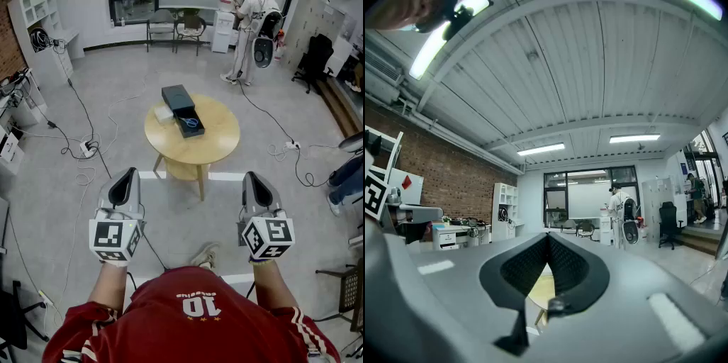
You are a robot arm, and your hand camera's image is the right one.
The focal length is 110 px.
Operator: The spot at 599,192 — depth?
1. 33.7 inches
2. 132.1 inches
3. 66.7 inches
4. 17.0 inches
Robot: 2. 132.1 inches
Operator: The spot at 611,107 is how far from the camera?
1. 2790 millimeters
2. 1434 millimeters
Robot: 2. 1434 millimeters
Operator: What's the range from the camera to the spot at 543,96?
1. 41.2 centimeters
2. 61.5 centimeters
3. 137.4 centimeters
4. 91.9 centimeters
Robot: 3. 137.4 centimeters
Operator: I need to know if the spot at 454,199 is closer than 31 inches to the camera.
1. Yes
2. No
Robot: 2. No
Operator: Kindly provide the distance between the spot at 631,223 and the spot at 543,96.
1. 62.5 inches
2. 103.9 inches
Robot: 2. 103.9 inches
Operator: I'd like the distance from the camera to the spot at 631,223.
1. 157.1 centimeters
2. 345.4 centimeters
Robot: 1. 157.1 centimeters
